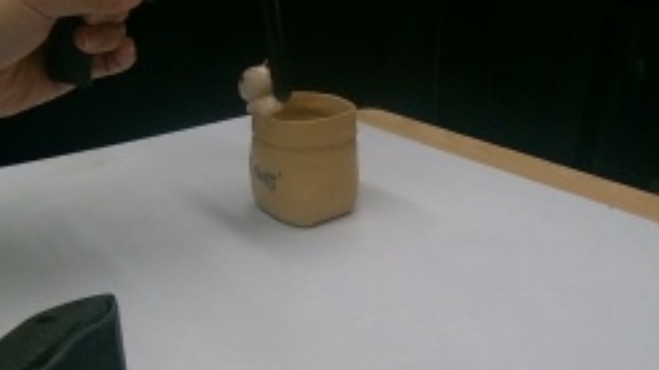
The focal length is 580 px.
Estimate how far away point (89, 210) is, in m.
0.440
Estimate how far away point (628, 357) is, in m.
0.292
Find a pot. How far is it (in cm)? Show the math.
Location: (304, 159)
Endpoints: (251, 148), (355, 141)
Size in the image = sqrt((355 - 251)^2 + (148 - 141)^2) = 104 px
Real size: about 7.3 cm
Distance = focal length * real size / size in the image = 580 * 7.3 / 104 = 40.7 cm
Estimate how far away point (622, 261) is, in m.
0.373
